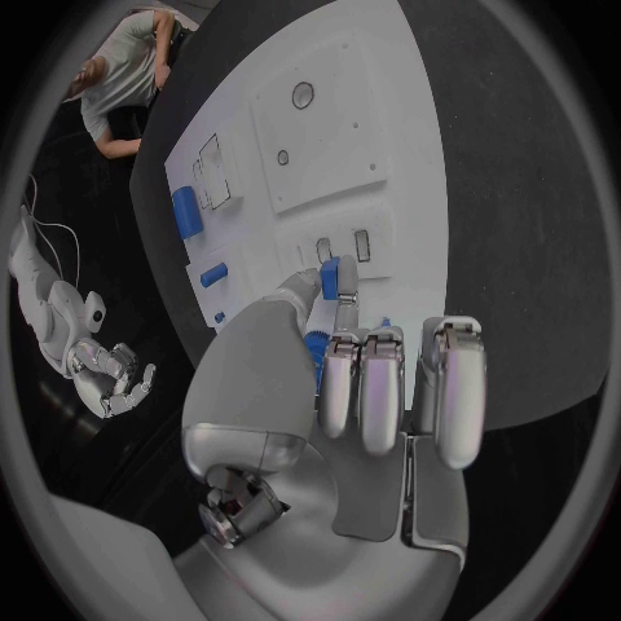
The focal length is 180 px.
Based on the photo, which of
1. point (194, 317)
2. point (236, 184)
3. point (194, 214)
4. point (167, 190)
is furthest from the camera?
point (194, 317)

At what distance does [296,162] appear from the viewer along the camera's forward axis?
0.450ft

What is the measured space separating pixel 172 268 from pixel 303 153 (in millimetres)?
365

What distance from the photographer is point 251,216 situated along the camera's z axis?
0.187m

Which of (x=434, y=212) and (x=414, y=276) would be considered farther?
(x=414, y=276)

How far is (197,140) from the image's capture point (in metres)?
0.170

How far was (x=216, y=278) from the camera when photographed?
8.10 inches

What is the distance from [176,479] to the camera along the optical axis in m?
0.530

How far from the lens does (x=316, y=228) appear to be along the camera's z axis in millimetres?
156

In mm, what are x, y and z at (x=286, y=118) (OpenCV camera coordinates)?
(-23, -138, 123)

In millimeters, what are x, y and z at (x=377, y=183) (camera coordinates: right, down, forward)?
(52, -83, 125)

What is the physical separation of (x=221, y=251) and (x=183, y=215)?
3.06 inches

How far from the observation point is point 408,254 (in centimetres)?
13.7

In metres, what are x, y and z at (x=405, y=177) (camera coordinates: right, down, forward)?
(0.073, -0.084, 0.115)

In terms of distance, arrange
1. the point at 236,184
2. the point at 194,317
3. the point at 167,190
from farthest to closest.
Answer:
1. the point at 194,317
2. the point at 167,190
3. the point at 236,184

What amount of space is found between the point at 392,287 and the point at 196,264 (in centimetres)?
28.2

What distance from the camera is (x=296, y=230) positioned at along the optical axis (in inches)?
6.49

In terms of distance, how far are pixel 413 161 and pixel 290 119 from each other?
108mm

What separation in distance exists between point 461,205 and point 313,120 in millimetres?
132

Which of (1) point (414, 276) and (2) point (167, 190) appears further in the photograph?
(2) point (167, 190)

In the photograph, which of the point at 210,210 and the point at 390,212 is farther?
the point at 210,210

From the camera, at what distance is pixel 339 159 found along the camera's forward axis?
12.3cm

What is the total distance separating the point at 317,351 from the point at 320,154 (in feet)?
0.531
